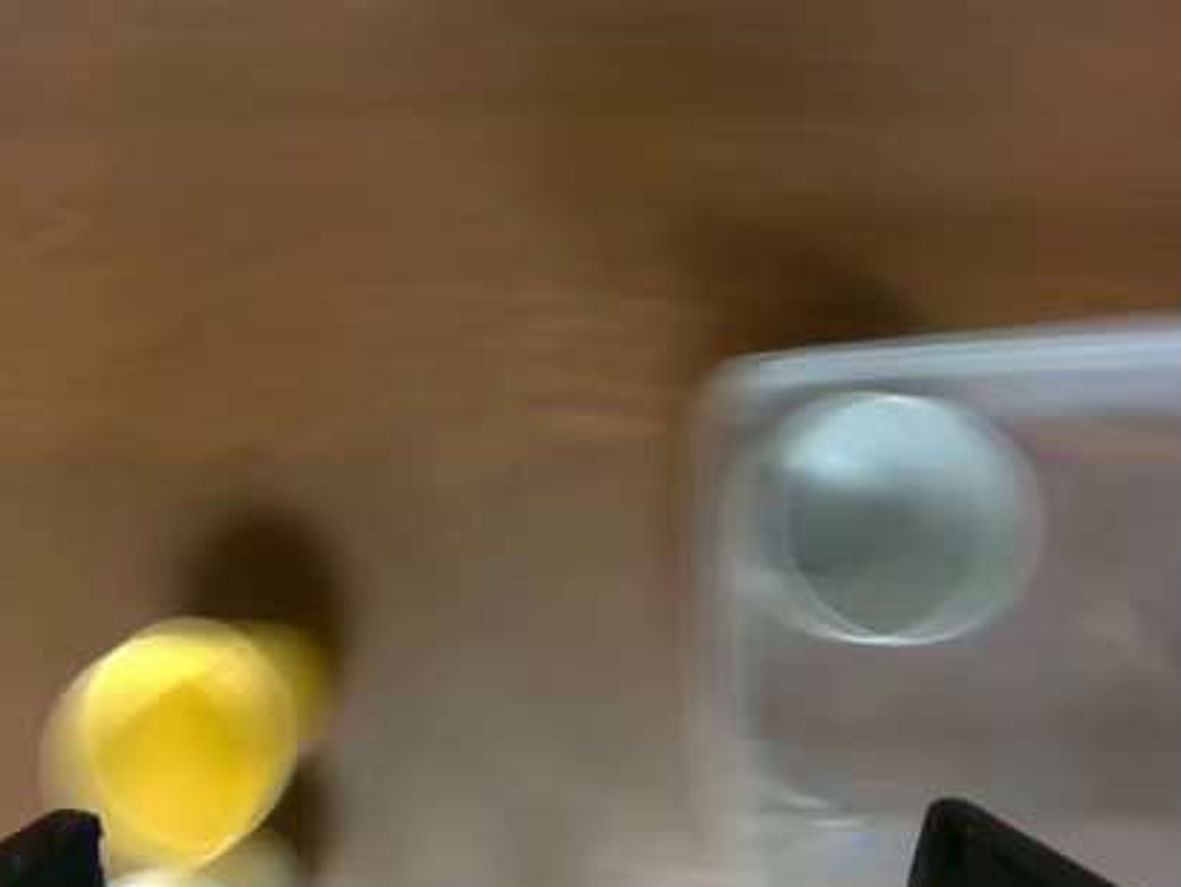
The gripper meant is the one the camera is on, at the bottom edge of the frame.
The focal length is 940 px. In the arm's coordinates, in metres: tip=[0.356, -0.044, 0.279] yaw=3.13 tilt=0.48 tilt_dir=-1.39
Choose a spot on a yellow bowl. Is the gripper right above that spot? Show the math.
Yellow bowl: pixel (183, 723)
Going straight down, the gripper lands at: (555, 614)
Error right in the picture: about -0.126 m
Error up in the picture: about -0.033 m
Picture right, in the arm's axes = (cos(yaw), sin(yaw)) = (cos(3.13), sin(3.13)) = (-1.000, 0.012)
Picture up, in the arm's axes = (-sin(yaw), cos(yaw)) = (-0.012, -1.000)
Move = error right * picture right + error up * picture up = -0.126 * (-1.000, 0.012) + (-0.033) * (-0.012, -1.000) = (0.126, 0.031) m
Target = tip + move = (0.356, -0.044) + (0.126, 0.031) = (0.482, -0.013) m
Length of the move = sqrt(0.126^2 + 0.031^2) = 0.130 m
Lined up (within 0.02 m)? 0.130 >= 0.02, so no
